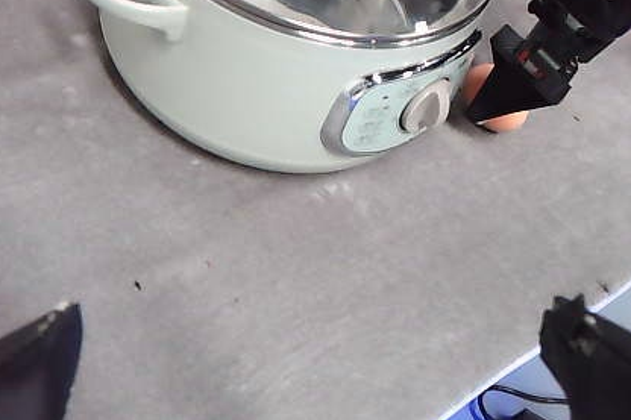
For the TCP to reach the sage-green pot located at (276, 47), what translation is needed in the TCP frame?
2.0 cm left; 1.3 cm up; 24.5 cm forward

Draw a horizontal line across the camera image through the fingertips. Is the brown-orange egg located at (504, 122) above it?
Yes

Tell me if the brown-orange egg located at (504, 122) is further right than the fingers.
Yes

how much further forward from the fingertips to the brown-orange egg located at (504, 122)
39.6 cm

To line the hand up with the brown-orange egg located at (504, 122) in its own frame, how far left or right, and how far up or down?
14.4 cm right; 6.8 cm down

